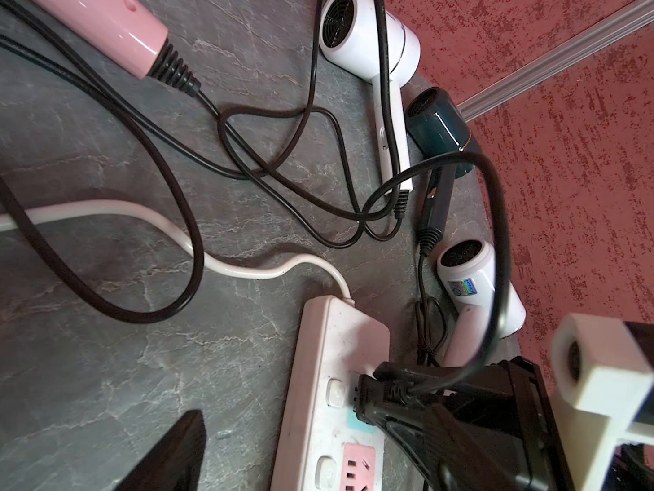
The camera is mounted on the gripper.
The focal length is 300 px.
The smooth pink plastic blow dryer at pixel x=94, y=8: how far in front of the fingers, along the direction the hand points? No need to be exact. approximately 0.12 m
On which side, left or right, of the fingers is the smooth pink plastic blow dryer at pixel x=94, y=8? left
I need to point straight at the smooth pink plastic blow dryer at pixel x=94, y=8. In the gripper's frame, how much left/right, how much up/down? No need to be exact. left 0.11 m, up 0.12 m
